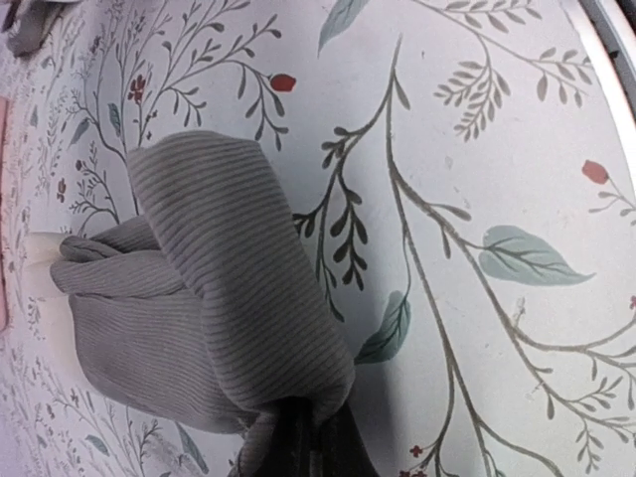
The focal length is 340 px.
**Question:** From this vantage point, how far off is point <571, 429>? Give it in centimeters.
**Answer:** Approximately 6.9 cm.

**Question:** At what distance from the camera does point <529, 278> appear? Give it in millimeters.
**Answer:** Looks like 78 mm.

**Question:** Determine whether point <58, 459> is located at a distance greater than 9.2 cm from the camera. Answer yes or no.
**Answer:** Yes.

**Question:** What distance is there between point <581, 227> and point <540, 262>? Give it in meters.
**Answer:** My estimate is 0.016 m.

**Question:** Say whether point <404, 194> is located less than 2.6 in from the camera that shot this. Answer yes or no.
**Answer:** No.

